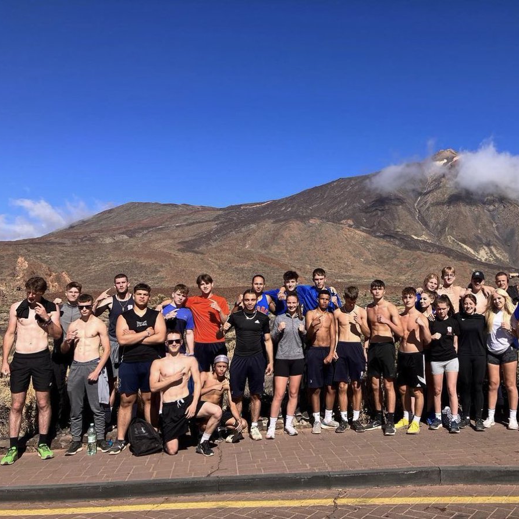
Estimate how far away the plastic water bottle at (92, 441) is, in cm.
552.7
